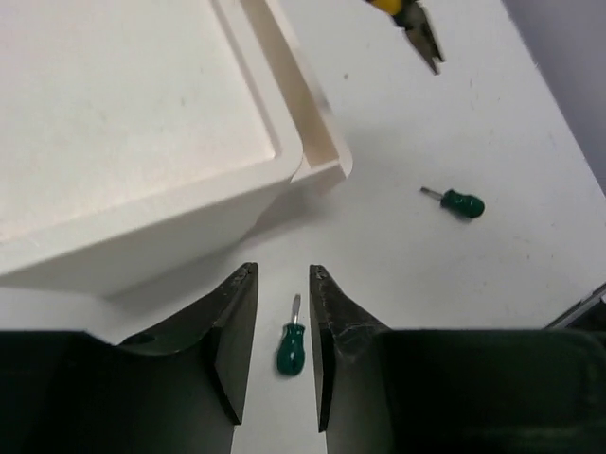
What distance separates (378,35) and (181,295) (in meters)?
0.49

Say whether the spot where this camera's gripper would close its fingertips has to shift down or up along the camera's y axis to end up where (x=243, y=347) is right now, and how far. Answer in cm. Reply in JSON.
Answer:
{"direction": "down", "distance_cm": 2.0}

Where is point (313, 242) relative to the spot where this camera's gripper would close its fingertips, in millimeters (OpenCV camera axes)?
(29, -1, 343)

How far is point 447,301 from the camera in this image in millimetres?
533

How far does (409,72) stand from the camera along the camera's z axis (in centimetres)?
59.3

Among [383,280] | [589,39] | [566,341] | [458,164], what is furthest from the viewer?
[589,39]

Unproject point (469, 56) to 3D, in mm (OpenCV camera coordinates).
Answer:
(300, -302, 637)

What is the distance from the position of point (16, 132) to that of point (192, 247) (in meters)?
0.16

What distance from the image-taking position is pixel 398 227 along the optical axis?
532 mm

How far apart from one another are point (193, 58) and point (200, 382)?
0.22 meters

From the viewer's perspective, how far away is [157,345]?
6.8cm

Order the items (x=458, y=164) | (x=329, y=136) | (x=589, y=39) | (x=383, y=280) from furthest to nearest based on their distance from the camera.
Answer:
(x=589, y=39), (x=458, y=164), (x=383, y=280), (x=329, y=136)

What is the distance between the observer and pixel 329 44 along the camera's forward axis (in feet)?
1.84

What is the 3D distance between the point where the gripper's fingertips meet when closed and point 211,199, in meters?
0.08

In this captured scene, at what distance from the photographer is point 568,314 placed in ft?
1.94

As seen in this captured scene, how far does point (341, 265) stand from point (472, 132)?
1.077 ft

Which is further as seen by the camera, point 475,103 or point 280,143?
point 475,103

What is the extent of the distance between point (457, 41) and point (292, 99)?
425 millimetres

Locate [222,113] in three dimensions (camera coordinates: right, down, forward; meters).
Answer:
(-0.046, -0.074, 0.234)

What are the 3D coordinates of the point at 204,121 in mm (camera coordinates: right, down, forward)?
(-57, -68, 231)

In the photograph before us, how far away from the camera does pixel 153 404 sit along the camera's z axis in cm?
5.3

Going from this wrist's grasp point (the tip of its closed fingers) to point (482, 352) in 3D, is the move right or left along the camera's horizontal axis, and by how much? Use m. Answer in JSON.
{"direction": "right", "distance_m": 0.022}

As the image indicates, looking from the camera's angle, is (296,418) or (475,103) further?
(475,103)

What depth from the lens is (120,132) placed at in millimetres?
217

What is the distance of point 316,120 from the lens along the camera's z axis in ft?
1.20

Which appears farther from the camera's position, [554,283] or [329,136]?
[554,283]

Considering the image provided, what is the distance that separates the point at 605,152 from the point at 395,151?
446 millimetres
